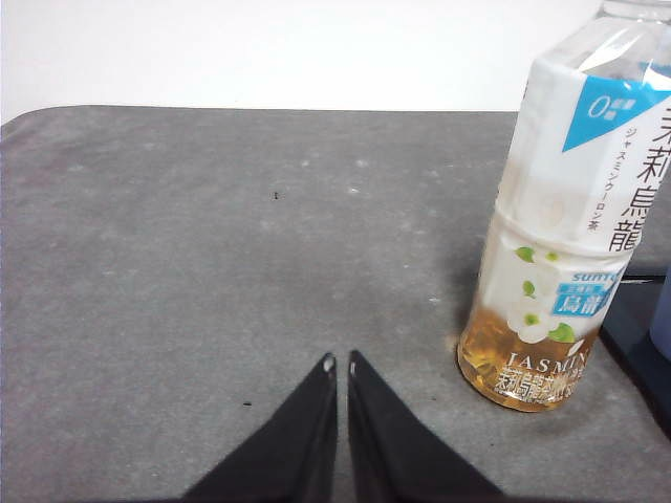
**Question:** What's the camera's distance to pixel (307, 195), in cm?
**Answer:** Looks like 46.6 cm.

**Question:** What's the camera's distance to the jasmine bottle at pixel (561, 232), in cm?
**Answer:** Looks like 19.6 cm.

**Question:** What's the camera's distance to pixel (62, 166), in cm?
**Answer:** Looks like 50.6 cm.

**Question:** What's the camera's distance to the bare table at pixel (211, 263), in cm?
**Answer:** Looks like 36.4 cm.

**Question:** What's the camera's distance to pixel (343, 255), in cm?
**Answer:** Looks like 38.0 cm.

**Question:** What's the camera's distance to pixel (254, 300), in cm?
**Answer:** Looks like 32.9 cm.

